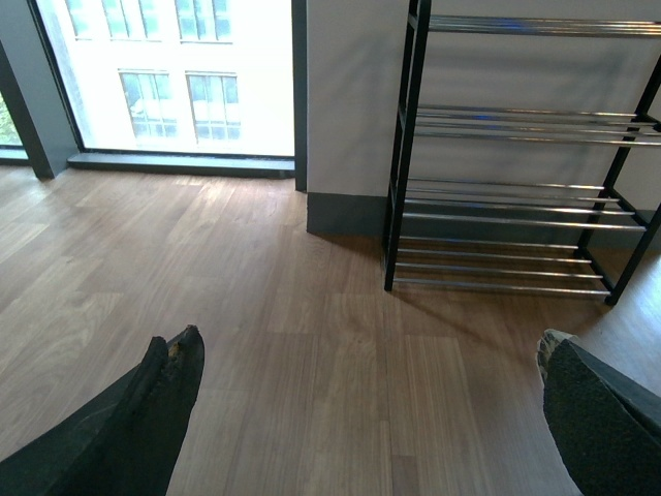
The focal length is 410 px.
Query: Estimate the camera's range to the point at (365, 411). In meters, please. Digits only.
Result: 0.64
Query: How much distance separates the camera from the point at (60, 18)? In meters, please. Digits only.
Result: 1.34
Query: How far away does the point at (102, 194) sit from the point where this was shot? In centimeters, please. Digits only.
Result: 132
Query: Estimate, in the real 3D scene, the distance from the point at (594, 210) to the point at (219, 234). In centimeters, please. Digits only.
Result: 93
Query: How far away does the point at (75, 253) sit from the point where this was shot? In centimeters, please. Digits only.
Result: 101
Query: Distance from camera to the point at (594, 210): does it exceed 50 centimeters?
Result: yes
